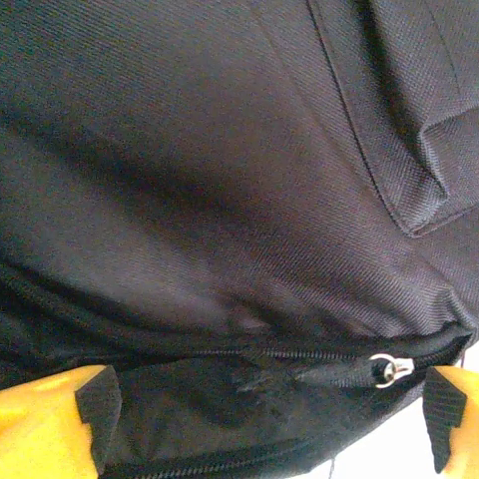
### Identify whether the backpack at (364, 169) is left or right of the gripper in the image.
right

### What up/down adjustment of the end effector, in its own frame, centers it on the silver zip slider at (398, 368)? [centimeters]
down: 4 cm

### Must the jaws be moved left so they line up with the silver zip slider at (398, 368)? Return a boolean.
false

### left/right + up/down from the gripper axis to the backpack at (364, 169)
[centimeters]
right: 4 cm, up: 3 cm

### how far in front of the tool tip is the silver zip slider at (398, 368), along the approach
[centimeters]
5 cm

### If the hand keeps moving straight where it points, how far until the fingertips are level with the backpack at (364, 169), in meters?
0.08 m

